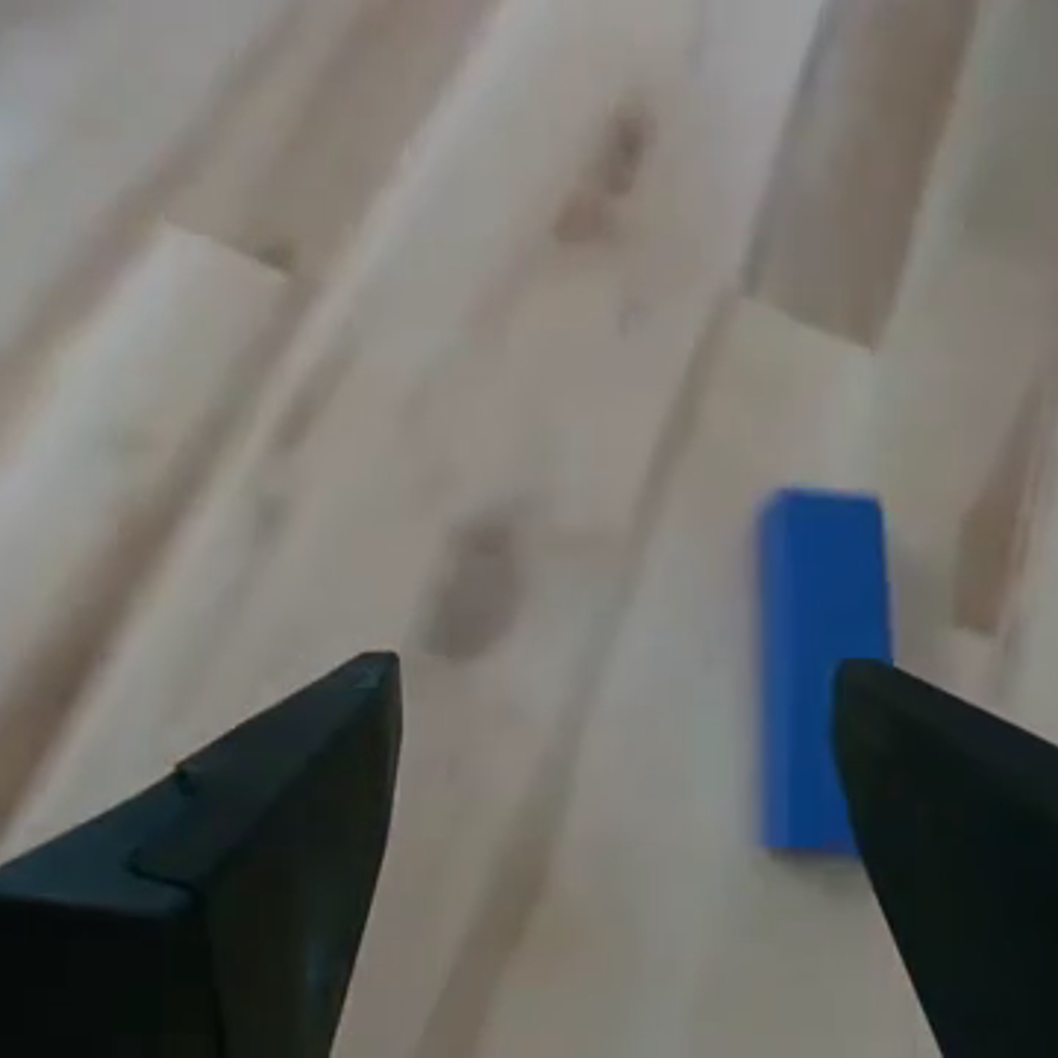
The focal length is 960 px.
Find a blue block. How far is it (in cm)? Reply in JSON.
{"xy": [818, 533], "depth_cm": 20.9}
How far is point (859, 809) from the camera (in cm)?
10.0
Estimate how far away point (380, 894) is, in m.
0.185
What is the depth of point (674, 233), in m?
0.252
